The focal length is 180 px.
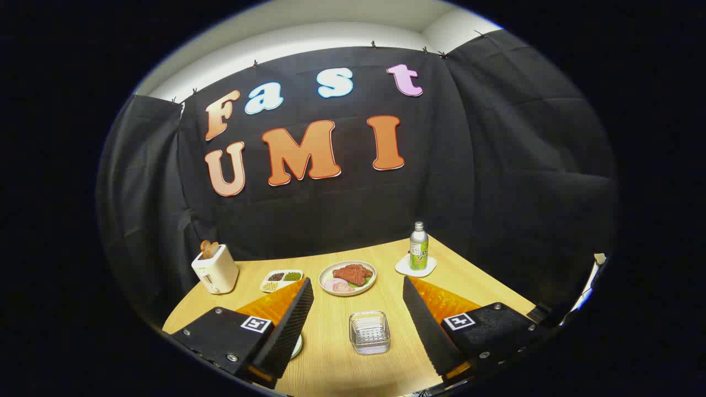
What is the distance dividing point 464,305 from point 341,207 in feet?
2.609

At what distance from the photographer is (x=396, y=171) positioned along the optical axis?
0.847 meters

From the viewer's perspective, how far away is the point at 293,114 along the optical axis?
28.52 inches

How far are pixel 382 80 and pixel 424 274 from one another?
1027 mm

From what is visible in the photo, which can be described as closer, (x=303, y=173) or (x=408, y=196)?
(x=303, y=173)

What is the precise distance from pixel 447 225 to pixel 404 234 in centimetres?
25.5

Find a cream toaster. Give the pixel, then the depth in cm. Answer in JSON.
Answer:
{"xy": [215, 269], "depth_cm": 45.3}

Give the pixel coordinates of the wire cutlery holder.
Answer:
[369, 332]

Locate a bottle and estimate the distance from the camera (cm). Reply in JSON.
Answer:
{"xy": [418, 246], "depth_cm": 51.6}

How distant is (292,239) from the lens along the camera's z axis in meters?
0.874

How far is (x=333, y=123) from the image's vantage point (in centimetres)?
75.5

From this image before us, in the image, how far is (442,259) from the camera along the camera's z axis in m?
0.592

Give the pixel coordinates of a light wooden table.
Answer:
(331, 364)

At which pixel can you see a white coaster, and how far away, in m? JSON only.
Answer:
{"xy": [429, 269], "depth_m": 0.546}

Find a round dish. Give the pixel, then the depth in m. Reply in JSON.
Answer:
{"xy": [347, 278], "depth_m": 0.556}

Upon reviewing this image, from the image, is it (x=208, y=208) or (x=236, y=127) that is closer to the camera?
(x=236, y=127)

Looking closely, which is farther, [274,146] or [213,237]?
[213,237]

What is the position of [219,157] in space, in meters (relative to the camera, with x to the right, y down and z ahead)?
(-0.754, -0.302, 0.735)

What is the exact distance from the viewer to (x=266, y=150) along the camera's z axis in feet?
2.484

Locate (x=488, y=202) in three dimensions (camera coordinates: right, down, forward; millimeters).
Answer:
(677, -22, 762)

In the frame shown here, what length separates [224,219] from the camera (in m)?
0.817

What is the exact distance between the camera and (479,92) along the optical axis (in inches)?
22.87

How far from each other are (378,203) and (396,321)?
625 millimetres
